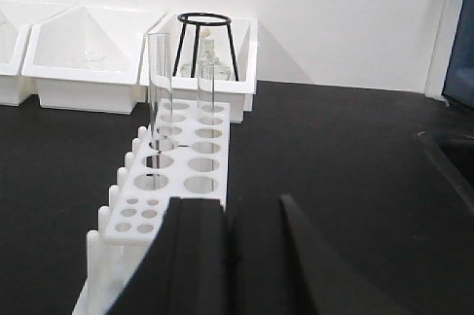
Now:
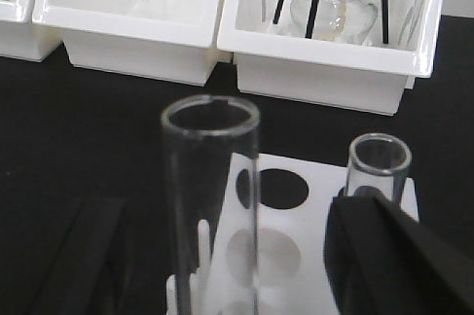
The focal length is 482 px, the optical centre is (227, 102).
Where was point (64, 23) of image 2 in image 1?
[43, 75]
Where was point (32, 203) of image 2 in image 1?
[37, 162]
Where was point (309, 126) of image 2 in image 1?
hidden
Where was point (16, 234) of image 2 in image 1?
[31, 173]
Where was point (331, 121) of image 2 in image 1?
hidden
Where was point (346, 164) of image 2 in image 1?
hidden
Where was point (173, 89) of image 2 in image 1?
[111, 116]
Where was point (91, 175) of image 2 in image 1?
[69, 151]
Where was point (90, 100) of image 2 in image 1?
[58, 121]
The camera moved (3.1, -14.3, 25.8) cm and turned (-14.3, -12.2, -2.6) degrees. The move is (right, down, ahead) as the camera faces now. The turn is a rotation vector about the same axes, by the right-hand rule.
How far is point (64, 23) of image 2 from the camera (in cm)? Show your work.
Same point in image 1: (43, 75)
Lens distortion: small
Without the rotation = (43, 75) rotated by (14.3, 12.2, 2.6) degrees = (152, -51)
Parallax in x = 152 - 64 = 88 px
Pixels from centre = 152 - 227 = -75 px
Depth = (focal length * move right - pixels from centre * move ahead) / parallax = (482 * 3.1 - (-75) * 25.8) / 88 = (1494.2 - (-1935)) / 88 = 3429.2 / 88 = 39.0 cm
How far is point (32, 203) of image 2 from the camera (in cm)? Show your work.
Same point in image 1: (37, 162)
Lens distortion: small
Without the rotation = (37, 162) rotated by (14.3, 12.2, 2.6) degrees = (148, 35)
Parallax in y = 35 - 203 = -168 px
Pixels from centre = 35 - 102 = -67 px
Depth = (focal length * move down - pixels from centre * move ahead) / parallax = (482 * (-14.3) - (-67) * 25.8) / (-168) = (-6892.6 - (-1728.6)) / (-168) = -5164 / (-168) = 30.7 cm
